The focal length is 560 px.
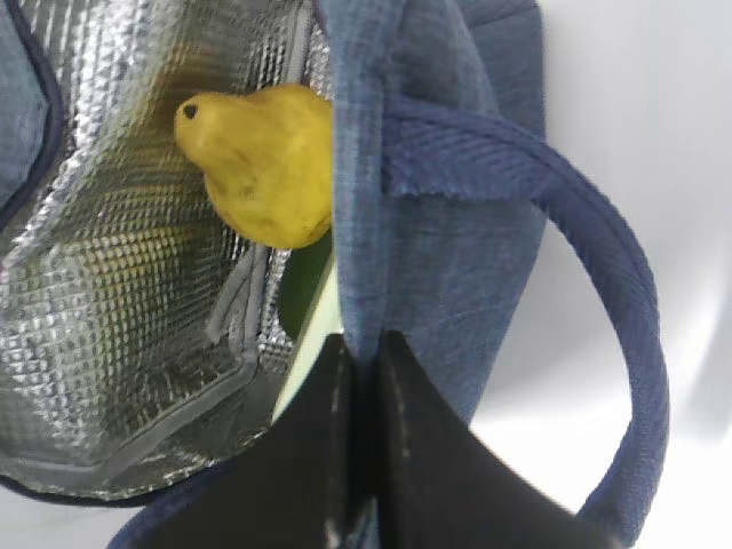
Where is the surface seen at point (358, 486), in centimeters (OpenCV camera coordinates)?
(-0.2, 4.1, 10.0)

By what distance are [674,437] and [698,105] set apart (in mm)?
120

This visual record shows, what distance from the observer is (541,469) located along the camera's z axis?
244 millimetres

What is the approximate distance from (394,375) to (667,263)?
0.512 ft

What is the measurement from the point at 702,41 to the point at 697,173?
0.156 feet

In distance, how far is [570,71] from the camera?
243mm

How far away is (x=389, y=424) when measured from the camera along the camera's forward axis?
8.4 centimetres

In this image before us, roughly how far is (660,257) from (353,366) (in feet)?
0.517

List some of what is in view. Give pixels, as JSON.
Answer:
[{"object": "cucumber", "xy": [303, 292]}]

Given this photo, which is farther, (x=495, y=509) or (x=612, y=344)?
(x=612, y=344)

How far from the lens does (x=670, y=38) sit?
21.3 cm

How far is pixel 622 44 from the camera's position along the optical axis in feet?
0.744

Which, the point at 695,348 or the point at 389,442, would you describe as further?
the point at 695,348

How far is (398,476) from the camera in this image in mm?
70

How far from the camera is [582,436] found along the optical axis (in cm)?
23.1

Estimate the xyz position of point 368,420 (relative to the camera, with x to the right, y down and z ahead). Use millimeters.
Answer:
(0, 30, 102)

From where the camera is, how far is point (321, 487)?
67 millimetres
